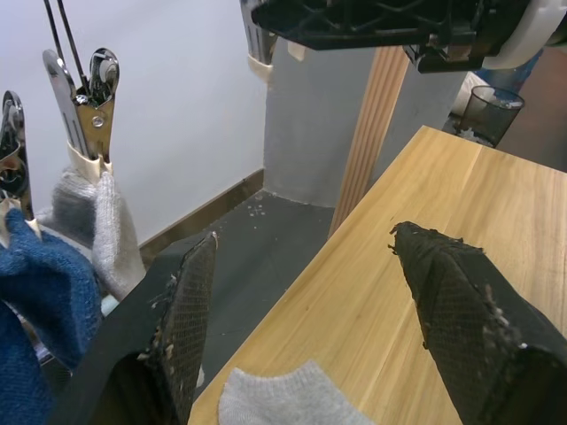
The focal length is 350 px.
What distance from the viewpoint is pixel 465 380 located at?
2.69 inches

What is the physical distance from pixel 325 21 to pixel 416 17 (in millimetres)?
30

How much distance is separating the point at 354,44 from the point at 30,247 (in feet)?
0.45

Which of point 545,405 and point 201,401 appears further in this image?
point 201,401

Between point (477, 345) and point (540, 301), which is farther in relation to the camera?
point (540, 301)

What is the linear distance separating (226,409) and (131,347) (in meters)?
0.21

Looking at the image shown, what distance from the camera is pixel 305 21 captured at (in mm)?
117

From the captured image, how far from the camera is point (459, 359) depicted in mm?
70

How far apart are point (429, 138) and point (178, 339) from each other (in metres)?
0.56

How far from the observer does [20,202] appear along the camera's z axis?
13.7 centimetres

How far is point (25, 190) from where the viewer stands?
0.14 m

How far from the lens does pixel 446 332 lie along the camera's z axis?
75 mm

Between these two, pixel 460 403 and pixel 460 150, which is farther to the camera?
pixel 460 150

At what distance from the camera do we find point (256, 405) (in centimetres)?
23.7

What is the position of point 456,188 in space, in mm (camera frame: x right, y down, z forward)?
(232, -30, 453)

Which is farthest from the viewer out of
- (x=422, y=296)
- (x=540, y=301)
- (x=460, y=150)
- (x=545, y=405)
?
(x=460, y=150)

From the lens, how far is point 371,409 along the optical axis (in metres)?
0.25

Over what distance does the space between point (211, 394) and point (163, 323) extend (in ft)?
0.70

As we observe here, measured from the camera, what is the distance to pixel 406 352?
0.923 feet

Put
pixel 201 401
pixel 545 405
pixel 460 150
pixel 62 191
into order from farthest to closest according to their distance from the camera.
pixel 460 150, pixel 201 401, pixel 62 191, pixel 545 405

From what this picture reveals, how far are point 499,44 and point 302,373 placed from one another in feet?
0.77

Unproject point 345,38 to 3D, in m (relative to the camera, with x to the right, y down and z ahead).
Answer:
(0.023, -0.059, 0.118)

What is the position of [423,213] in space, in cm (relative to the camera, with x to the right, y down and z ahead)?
(16.9, 0.3, 41.0)
